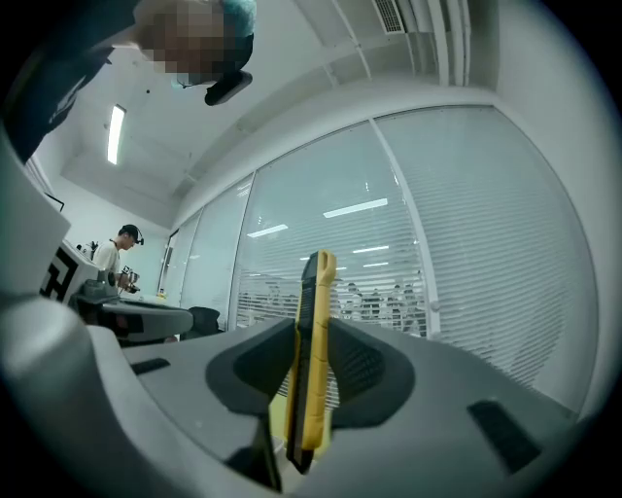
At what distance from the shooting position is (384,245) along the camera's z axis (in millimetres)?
543

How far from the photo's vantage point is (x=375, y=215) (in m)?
0.596

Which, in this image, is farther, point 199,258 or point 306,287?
point 199,258

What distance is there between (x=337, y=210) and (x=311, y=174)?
14.00 inches

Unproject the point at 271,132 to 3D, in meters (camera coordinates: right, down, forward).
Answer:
(-0.446, -1.330, 1.442)

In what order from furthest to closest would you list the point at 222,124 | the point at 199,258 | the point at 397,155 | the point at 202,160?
the point at 202,160 → the point at 222,124 → the point at 199,258 → the point at 397,155

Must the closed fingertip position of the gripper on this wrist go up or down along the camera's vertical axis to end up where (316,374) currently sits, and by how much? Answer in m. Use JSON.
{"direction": "down", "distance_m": 0.031}

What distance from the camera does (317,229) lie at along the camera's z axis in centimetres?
72.4

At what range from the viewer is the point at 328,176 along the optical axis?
2.637 feet

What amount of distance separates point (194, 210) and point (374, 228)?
2.472 meters

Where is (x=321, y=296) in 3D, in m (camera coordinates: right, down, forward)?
(0.009, 0.039, 0.112)

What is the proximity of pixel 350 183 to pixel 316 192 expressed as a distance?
0.198m

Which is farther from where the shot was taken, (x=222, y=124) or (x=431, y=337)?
(x=222, y=124)

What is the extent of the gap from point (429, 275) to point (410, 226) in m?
0.201

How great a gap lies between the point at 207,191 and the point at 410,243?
2475mm

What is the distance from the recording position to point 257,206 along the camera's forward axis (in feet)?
3.436

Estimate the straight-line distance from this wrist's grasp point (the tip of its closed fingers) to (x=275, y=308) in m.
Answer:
0.674

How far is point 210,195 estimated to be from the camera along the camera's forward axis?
1.707m

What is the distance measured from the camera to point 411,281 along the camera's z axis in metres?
0.454

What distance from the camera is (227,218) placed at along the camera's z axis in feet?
4.039

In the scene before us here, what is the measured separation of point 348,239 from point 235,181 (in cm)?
139.2

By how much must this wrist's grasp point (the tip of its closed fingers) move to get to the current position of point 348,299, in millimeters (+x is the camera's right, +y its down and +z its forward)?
(159, 154, 443)

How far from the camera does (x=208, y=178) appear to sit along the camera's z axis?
210.0 cm

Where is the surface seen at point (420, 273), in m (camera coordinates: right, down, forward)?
(0.390, 0.096, 0.444)

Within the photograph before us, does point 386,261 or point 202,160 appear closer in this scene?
point 386,261

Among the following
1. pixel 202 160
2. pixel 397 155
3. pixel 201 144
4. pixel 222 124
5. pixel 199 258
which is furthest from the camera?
pixel 202 160

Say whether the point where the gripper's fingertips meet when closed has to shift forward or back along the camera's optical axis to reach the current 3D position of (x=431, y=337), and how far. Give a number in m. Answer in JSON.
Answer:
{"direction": "forward", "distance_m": 0.248}
